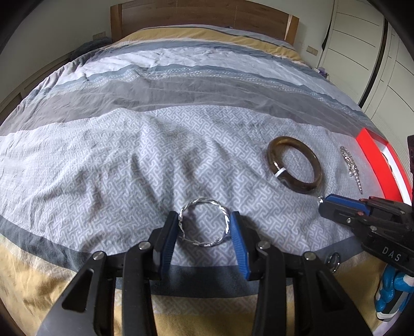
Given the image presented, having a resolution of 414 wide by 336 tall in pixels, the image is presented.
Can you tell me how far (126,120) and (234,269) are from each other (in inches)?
7.32

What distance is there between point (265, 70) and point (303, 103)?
0.24 metres

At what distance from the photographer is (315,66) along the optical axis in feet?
4.13

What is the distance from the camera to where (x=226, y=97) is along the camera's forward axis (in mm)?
218

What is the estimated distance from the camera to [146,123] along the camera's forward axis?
16.3 centimetres

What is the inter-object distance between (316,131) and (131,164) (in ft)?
0.86

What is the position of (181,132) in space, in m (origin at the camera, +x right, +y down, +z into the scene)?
(-0.024, -0.044, 0.164)

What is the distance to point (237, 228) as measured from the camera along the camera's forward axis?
0.312ft

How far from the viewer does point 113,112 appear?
17.8 cm

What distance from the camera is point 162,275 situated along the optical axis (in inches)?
2.52

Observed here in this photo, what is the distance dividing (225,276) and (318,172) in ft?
0.49

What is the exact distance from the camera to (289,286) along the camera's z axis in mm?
91

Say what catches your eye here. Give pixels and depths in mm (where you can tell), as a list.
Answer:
- wooden headboard [201, 12]
- red jewelry box [380, 165]
- twisted silver bangle [204, 223]
- wrinkled grey patterned duvet [129, 160]: 133 mm

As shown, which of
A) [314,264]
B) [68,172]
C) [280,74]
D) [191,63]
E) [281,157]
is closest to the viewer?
[314,264]

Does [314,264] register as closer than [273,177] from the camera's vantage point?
Yes

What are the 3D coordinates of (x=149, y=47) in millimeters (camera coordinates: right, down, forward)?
(-276, -634, 570)

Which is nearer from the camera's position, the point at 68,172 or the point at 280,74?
the point at 68,172

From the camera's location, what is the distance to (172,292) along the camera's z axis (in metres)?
0.08
